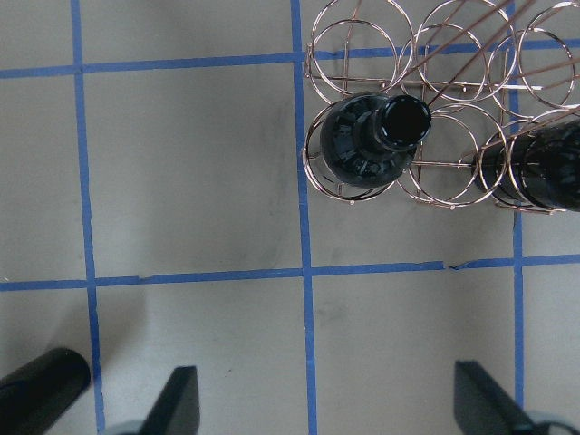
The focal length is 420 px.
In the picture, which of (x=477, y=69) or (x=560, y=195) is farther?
(x=477, y=69)

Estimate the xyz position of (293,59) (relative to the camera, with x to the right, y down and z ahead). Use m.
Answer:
(-0.002, -0.169, 0.457)

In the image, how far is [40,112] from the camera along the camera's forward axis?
462 millimetres

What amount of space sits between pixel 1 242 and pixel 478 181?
53.0cm

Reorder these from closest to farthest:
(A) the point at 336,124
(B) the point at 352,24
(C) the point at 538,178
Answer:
(A) the point at 336,124 → (C) the point at 538,178 → (B) the point at 352,24

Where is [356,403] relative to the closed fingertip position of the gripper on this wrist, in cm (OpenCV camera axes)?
(5.9, 15.6, 31.8)

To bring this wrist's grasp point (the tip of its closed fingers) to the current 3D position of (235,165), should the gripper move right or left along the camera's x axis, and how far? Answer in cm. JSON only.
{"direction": "left", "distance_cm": 7.7}

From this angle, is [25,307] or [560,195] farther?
[25,307]

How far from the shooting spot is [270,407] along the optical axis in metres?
0.479

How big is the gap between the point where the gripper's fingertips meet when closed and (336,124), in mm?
191

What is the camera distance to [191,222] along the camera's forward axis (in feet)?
1.534

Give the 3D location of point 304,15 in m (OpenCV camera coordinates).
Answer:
(0.010, -0.216, 0.455)

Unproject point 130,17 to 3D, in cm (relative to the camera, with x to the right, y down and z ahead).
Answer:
(-17.9, -21.5, 45.5)

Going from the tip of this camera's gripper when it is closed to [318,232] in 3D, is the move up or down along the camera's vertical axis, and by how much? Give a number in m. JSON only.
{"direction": "up", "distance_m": 0.040}

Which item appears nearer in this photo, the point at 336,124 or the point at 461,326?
the point at 336,124

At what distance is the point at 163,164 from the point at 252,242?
131 millimetres

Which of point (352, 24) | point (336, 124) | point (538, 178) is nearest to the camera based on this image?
point (336, 124)

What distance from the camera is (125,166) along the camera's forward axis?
465 millimetres

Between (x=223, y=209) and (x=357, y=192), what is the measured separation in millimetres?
150

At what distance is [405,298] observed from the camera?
471 mm

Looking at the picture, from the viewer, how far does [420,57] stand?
45.8 centimetres

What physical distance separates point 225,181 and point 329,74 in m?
0.164

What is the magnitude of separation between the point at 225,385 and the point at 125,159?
27.8 cm

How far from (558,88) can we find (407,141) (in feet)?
1.149

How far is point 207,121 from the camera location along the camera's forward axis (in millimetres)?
461

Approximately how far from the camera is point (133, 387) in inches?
18.86

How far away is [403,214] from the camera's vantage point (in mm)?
466
